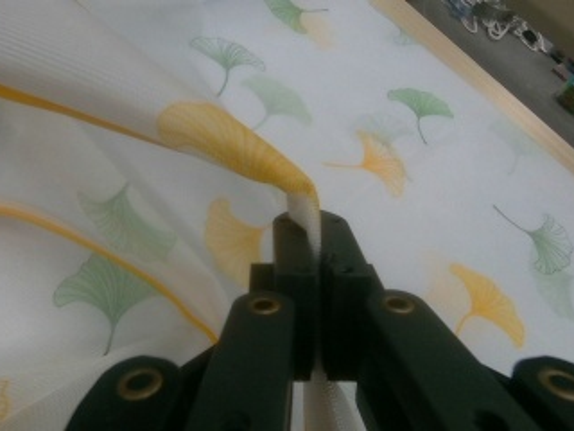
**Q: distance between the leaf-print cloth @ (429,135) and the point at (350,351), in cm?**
26.0cm

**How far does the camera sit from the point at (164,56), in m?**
0.262m

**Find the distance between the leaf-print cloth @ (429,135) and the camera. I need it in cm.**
30.4cm

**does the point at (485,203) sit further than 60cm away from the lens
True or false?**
False

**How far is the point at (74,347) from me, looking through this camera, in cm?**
15.7cm

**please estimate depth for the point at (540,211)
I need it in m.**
0.299m

